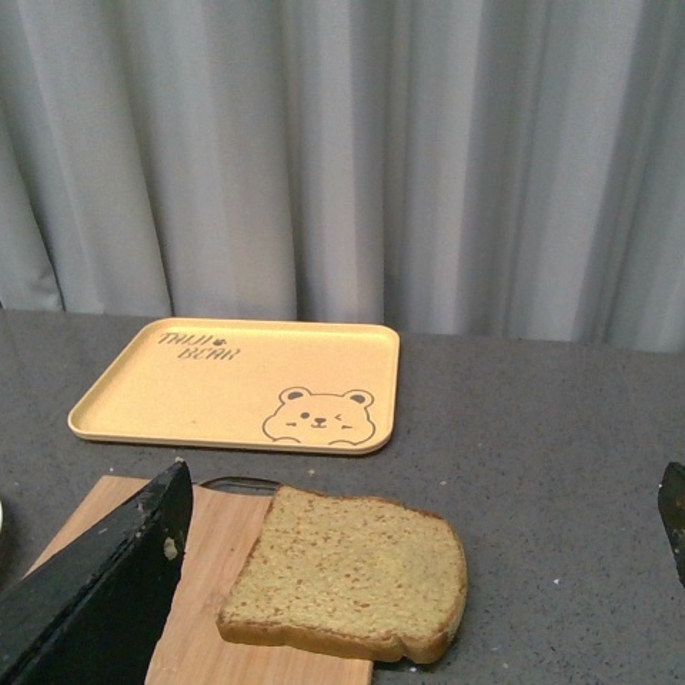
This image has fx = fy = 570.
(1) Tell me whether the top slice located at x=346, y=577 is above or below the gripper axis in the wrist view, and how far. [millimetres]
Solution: down by 240
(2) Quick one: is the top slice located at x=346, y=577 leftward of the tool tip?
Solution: yes
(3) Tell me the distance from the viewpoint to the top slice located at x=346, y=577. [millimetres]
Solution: 365
